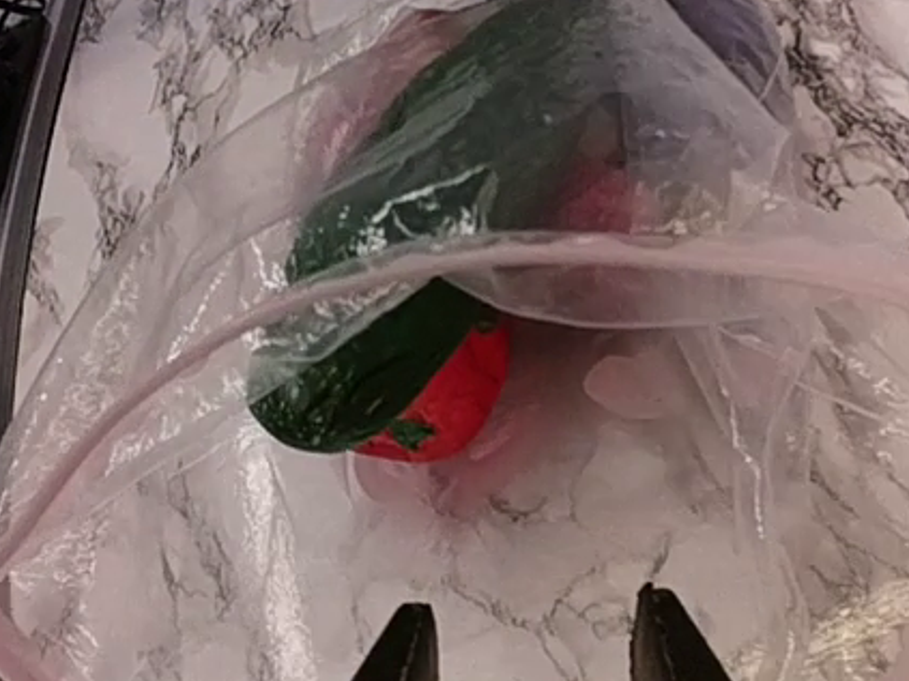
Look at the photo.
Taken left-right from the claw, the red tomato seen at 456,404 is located 1.7 cm to the left.
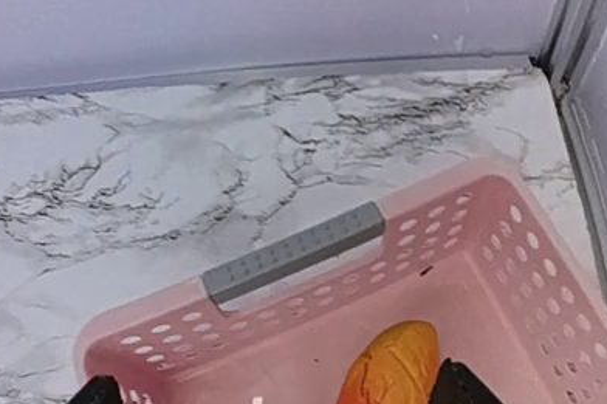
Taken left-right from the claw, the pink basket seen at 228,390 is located 2.0 cm to the left.
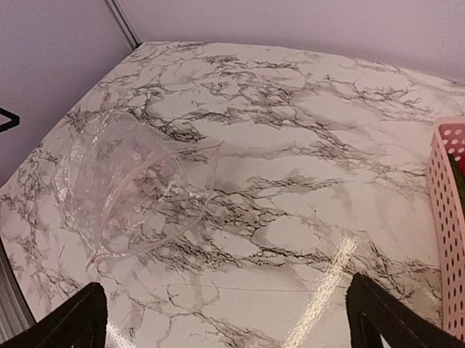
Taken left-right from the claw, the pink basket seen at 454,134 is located 26.1 cm to the right.
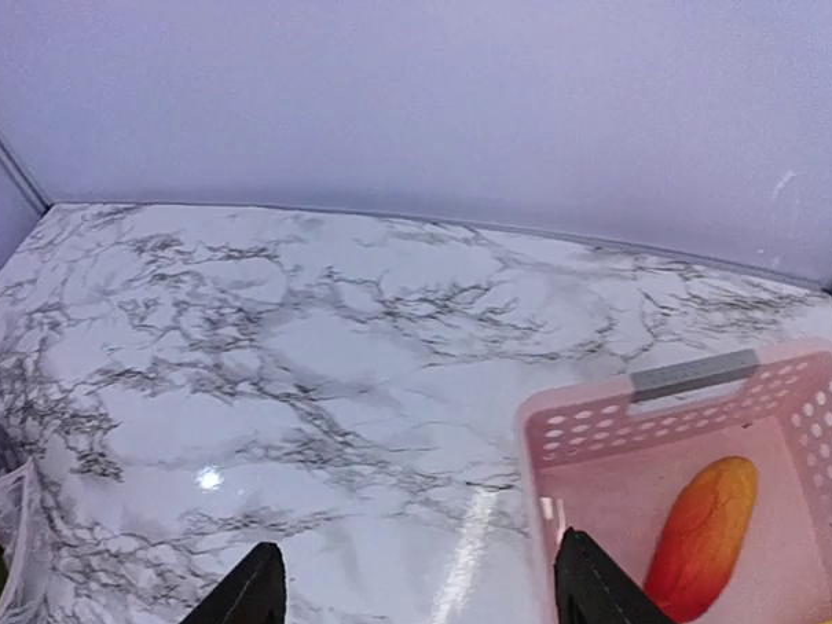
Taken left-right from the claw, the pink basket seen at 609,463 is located 12.6 cm to the right.
